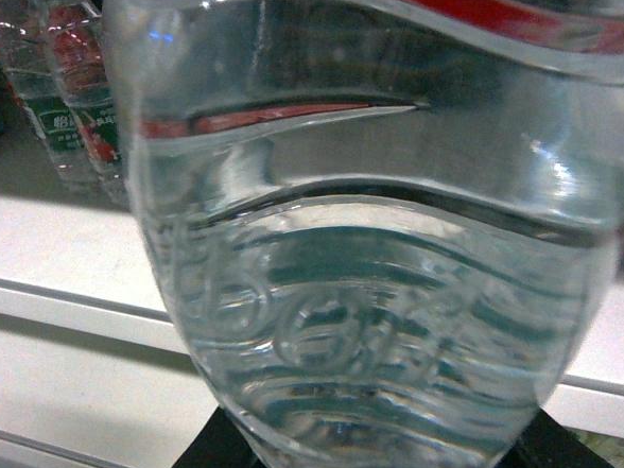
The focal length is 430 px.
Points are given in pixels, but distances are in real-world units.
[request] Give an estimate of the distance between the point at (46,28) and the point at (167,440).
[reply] distance from the point at (46,28) to the point at (167,440) is roughly 44.0cm
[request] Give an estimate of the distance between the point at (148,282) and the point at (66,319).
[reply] distance from the point at (148,282) to the point at (66,319) is roughly 8.0cm
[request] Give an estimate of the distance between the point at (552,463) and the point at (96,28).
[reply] distance from the point at (552,463) to the point at (96,28) is roughly 40.3cm
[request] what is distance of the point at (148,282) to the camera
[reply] The point at (148,282) lies at roughly 36.2cm from the camera.
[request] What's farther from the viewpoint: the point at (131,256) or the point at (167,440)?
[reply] Between the point at (131,256) and the point at (167,440), the one lying at greater depth is the point at (167,440).
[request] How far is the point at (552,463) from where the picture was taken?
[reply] Relative to the camera, the point at (552,463) sits at a depth of 6.2cm.
